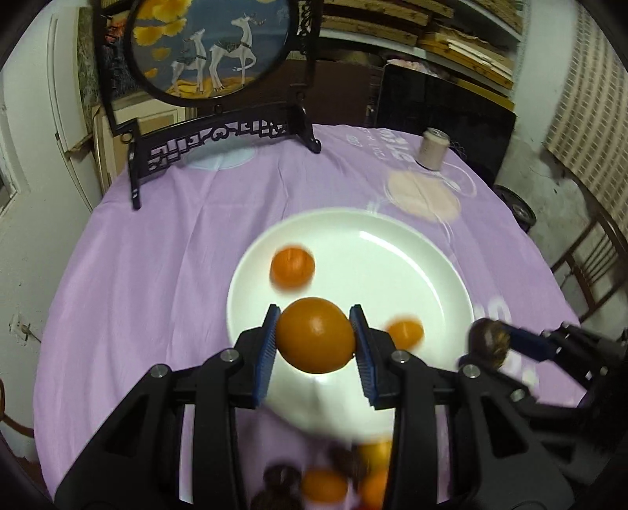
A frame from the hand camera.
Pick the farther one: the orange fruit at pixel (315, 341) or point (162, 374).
The orange fruit at pixel (315, 341)

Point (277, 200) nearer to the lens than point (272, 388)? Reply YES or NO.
NO

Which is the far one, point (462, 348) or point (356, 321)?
Point (462, 348)

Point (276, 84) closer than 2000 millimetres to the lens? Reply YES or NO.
YES

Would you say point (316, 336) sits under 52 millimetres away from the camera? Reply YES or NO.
NO

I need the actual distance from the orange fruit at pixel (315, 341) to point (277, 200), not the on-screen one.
289 millimetres

